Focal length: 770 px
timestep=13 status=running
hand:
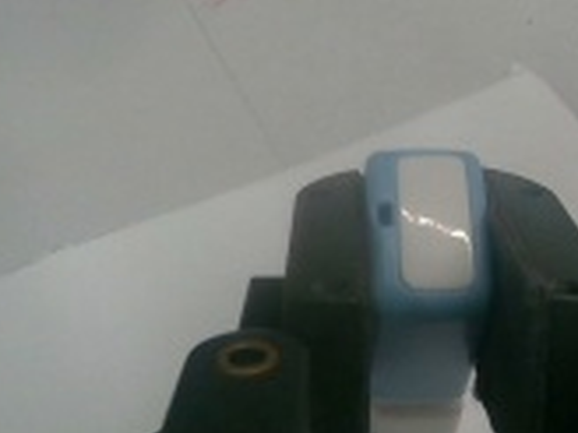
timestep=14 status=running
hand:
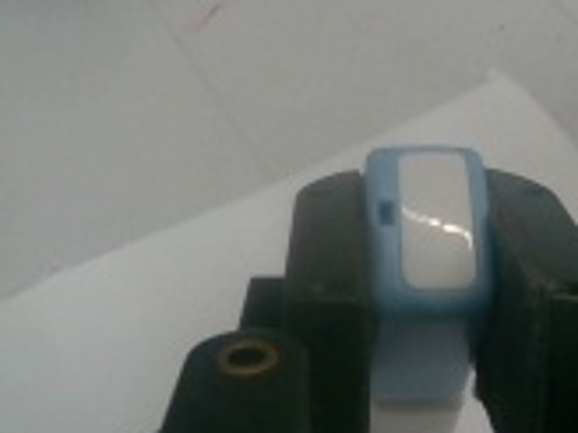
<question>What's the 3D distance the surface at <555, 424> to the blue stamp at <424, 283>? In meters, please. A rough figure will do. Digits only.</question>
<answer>0.02</answer>
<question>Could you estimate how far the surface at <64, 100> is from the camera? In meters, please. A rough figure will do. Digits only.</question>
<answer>0.19</answer>
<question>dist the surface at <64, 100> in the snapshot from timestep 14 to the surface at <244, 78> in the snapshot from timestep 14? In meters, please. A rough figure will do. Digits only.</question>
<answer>0.04</answer>
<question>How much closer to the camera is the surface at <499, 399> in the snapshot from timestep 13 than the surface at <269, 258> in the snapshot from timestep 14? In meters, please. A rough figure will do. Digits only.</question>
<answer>0.08</answer>
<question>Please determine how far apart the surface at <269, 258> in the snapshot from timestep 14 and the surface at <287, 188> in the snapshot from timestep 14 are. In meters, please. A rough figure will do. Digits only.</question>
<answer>0.02</answer>
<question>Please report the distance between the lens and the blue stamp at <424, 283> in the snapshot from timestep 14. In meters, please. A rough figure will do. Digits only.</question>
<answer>0.09</answer>
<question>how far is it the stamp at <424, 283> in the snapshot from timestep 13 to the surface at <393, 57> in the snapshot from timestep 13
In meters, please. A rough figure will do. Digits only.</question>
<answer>0.11</answer>
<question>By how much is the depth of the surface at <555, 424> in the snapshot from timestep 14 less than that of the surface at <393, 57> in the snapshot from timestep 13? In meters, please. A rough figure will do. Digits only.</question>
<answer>0.11</answer>
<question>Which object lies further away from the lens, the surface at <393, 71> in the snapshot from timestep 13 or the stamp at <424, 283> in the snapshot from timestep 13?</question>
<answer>surface at <393, 71> in the snapshot from timestep 13</answer>
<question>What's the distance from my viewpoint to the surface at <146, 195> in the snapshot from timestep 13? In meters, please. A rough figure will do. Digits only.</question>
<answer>0.16</answer>
